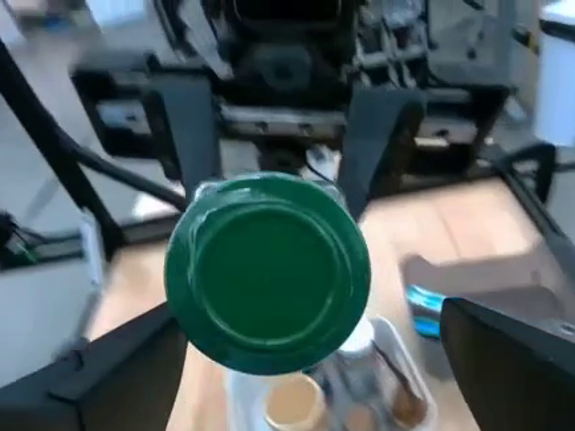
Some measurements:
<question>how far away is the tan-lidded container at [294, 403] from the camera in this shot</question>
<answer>The z-distance from the camera to the tan-lidded container at [294, 403] is 15.9in.</answer>
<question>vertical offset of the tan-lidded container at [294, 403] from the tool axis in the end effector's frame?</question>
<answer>The vertical component of the tan-lidded container at [294, 403]'s offset from the gripper axis, in the wrist image, is 9.0in down.</answer>
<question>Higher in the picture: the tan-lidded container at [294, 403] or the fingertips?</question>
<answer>The fingertips are higher in the picture.</answer>
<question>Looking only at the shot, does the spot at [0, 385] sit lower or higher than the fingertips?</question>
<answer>The spot at [0, 385] is lower in the shot.</answer>
